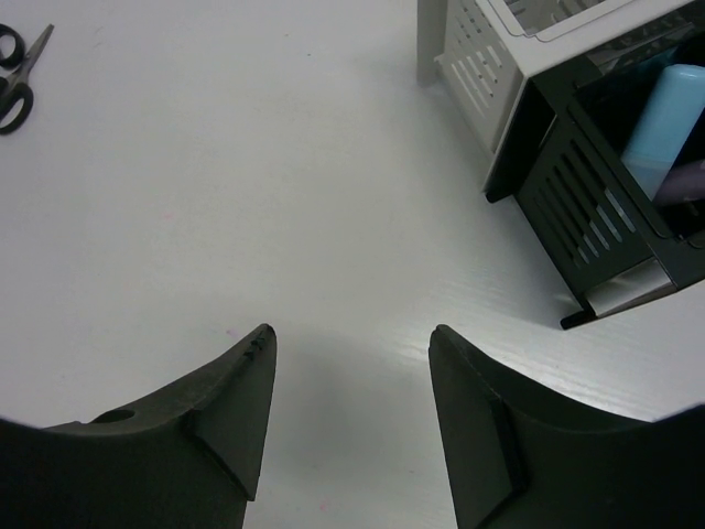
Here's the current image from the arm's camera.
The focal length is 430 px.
Q1. Starting at the scissors at <20, 88> in the picture, which horizontal direction leads away from the blue highlighter at <676, 101>, right or left?
1: left
2: right
A1. 1

Q2. Under the convention that brightness falls off with distance from the lens in a depth image, which object shows up more brightly, the blue highlighter at <676, 101> or the scissors at <20, 88>?
1: the blue highlighter
2: the scissors
A2. 1

Q3. Starting at the blue highlighter at <676, 101> and applying the offset to the scissors at <20, 88> twice, on which side of the scissors at <20, 88> do you land, right or left?
1: right
2: left
A3. 2

